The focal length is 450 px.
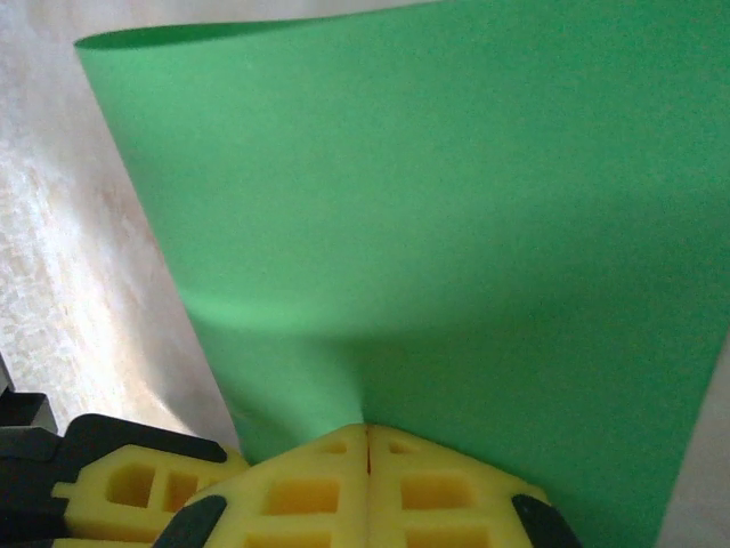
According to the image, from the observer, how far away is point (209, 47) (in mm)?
85

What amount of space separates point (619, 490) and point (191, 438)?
0.340ft

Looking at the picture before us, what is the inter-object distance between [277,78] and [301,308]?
4.3cm

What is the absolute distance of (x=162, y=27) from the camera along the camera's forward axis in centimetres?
10.8

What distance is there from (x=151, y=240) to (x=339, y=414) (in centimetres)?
9.2

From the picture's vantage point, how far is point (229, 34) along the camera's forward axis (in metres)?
0.082

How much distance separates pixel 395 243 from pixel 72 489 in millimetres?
90

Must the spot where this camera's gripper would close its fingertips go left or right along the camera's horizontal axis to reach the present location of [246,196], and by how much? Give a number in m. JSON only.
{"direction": "left", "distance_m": 0.025}

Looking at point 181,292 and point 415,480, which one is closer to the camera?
point 415,480

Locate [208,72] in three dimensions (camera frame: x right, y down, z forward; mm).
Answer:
(-31, -41, 88)

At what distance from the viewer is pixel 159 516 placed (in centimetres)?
10.2

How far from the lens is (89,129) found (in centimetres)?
15.9

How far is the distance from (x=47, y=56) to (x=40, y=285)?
0.501ft

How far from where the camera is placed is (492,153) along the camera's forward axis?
5.7cm

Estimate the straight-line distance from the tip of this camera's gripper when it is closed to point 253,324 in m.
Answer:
0.038

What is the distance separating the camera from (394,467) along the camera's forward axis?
7.2 centimetres

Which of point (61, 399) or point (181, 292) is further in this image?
point (61, 399)

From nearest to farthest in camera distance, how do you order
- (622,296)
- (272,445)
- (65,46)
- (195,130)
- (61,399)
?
(622,296) < (195,130) < (272,445) < (65,46) < (61,399)

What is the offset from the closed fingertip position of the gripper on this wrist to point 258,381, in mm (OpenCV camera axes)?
(-28, -9, 20)

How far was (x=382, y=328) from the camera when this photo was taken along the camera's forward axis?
7.9cm

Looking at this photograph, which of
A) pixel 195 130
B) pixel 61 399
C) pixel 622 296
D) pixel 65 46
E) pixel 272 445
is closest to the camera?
pixel 622 296

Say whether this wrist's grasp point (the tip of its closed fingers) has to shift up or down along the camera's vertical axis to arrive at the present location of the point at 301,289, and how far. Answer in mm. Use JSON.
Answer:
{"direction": "up", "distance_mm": 33}

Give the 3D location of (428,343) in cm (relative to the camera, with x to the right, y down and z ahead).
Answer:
(1.0, 1.1, 7.4)

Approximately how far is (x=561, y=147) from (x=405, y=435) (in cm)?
5.7

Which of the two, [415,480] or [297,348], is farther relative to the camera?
[297,348]

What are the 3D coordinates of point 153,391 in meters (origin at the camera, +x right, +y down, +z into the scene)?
(-0.084, 0.045, 0.178)

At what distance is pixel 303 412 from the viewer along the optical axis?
0.342 ft
